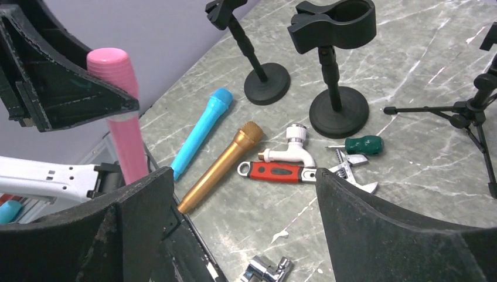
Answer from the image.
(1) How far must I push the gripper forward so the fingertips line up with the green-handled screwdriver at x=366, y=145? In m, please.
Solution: about 0.184 m
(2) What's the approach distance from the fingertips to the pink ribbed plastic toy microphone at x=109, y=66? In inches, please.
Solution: about 4.8 in
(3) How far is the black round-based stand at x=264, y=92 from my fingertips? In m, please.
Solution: about 0.436 m
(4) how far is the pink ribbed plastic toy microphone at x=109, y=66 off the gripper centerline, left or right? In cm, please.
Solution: 13.0 cm to the left
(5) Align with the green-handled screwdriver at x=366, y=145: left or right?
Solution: right
